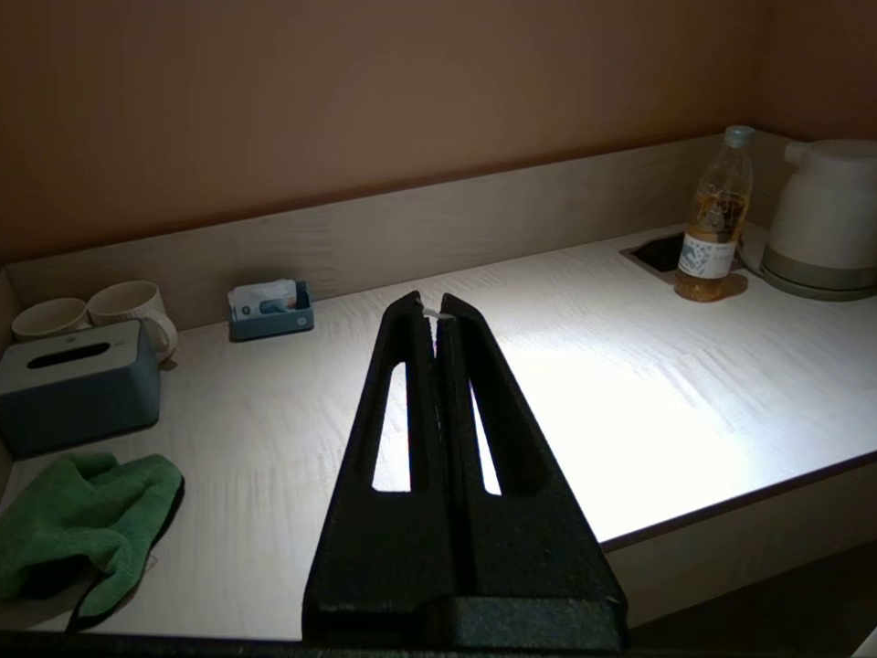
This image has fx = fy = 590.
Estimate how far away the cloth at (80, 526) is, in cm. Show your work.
Actual size ≈ 12.5 cm
Edge pixels: (19, 494), (145, 561)
Size in pixels = √((145 − 19)² + (561 − 494)²) = 143 px
Distance = focal length × actual size / size in pixels = 590 × 12.5 / 143 = 51.6 cm
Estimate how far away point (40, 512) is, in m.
0.500
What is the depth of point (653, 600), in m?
0.593
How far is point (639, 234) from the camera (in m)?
1.022
